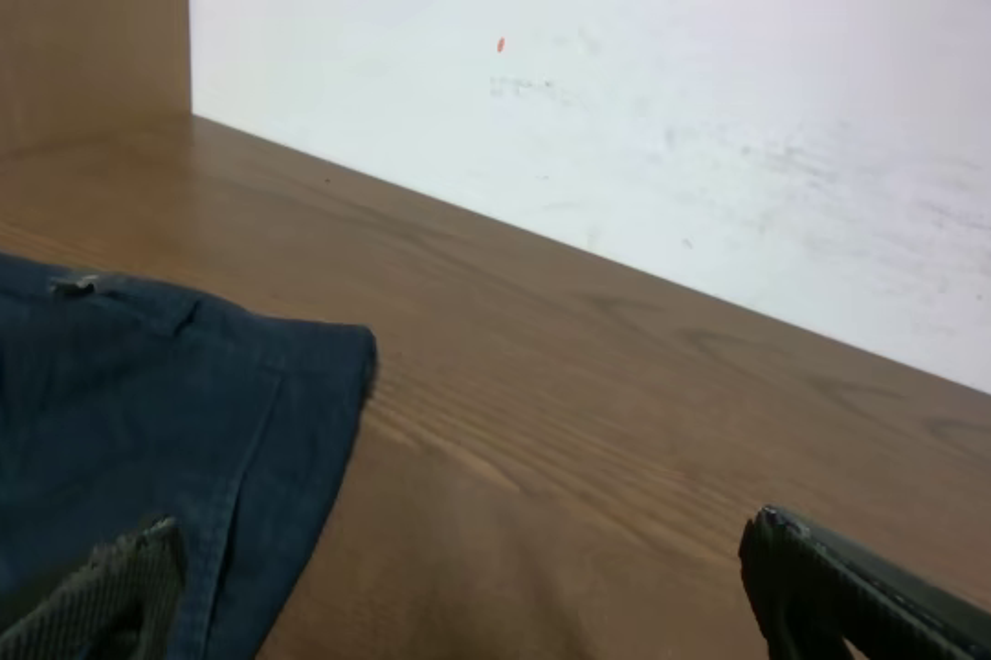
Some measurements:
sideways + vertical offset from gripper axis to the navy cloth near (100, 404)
Left by 18.2 cm and down by 9.1 cm
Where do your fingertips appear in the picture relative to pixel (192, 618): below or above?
Above
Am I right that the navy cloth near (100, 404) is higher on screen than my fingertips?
Yes
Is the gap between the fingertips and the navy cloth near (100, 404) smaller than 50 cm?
Yes
